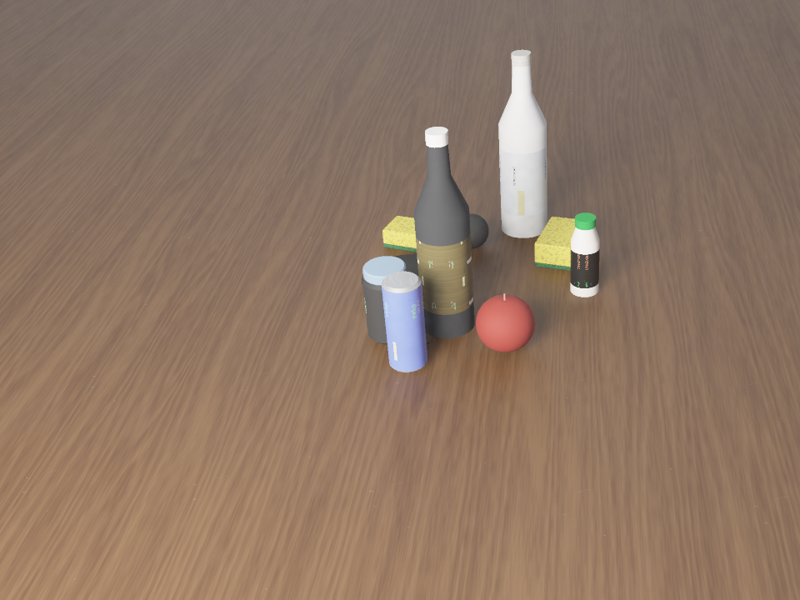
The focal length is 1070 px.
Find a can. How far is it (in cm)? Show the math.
Pixel: (404, 321)
Endpoints: (400, 271), (408, 372)
Size in the image = √((408 − 400)² + (372 − 271)²) = 101 px
Real size ≈ 14.0 cm
Depth = focal length × real size ÷ size in the image = 1070 × 14.0 ÷ 101 = 148.3 cm
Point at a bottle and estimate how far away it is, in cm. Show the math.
Pixel: (522, 156)
Endpoints: (521, 50), (523, 237)
Size in the image = √((523 − 521)² + (237 − 50)²) = 187 px
Real size ≈ 30.7 cm
Depth = focal length × real size ÷ size in the image = 1070 × 30.7 ÷ 187 = 175.7 cm
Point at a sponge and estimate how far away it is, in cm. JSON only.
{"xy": [555, 244], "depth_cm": 165.1}
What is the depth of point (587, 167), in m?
1.972
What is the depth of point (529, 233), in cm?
175.7
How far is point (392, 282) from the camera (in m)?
1.406
